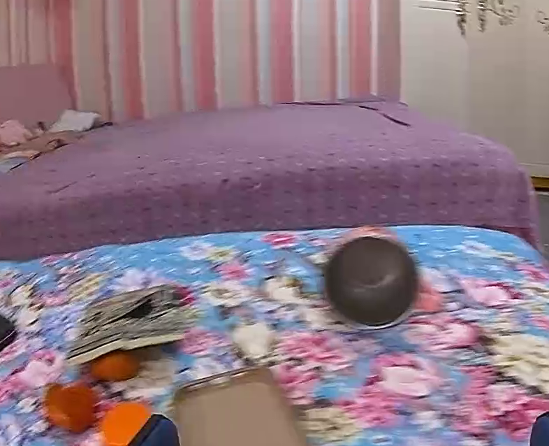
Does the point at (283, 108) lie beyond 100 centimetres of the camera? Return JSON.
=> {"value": true}
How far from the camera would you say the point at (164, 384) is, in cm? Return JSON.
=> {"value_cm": 29}
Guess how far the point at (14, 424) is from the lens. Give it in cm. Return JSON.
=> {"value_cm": 26}
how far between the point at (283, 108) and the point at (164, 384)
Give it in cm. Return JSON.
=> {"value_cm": 210}
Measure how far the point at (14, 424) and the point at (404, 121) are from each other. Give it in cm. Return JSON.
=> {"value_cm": 146}
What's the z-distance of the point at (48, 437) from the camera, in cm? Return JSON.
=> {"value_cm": 24}
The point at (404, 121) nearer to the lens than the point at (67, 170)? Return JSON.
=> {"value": false}
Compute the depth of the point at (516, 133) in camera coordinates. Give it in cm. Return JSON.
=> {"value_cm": 229}
